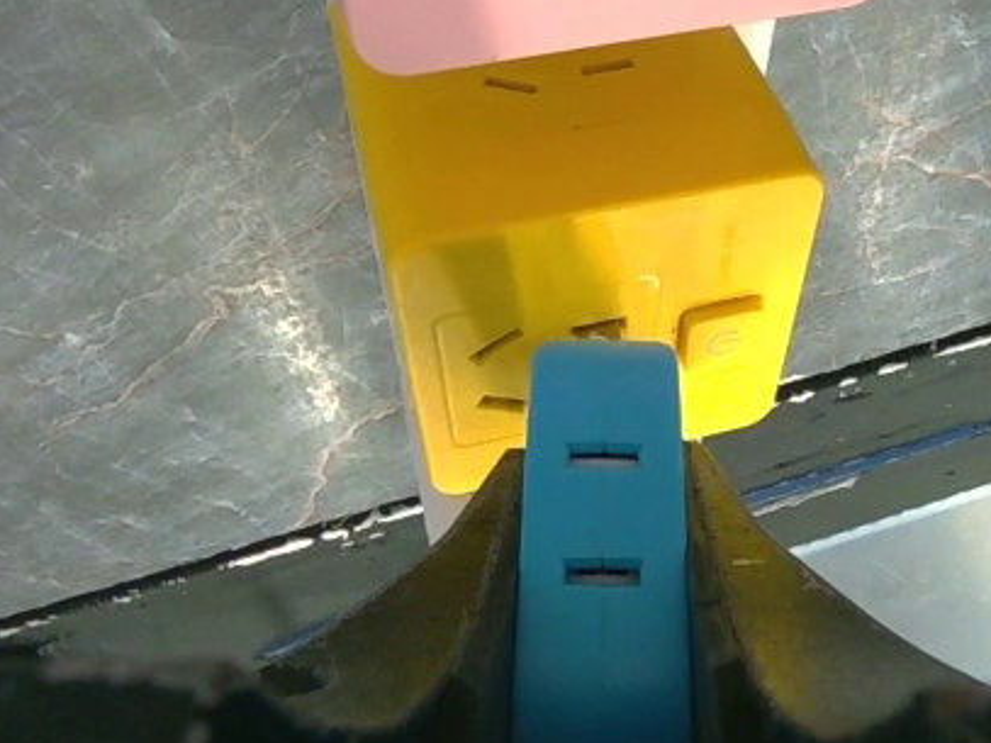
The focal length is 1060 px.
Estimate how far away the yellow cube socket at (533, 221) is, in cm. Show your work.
True span ≈ 5.6 cm
Endpoints: (381, 254), (812, 162)
Span in pixels = √((812 − 381)² + (254 − 162)²) = 441 px
Depth = focal length × true span / span in pixels = 1060 × 5.6 / 441 = 13.5 cm
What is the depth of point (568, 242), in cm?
13.3
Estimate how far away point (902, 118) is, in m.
0.267
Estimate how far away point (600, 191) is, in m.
0.132
